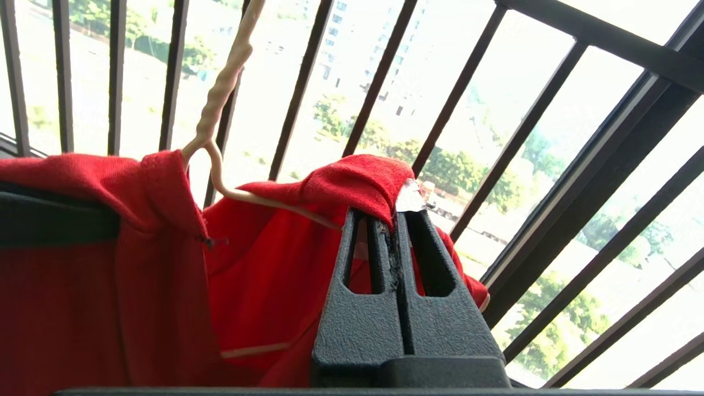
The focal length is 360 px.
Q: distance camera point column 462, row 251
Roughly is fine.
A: approx. 761 mm
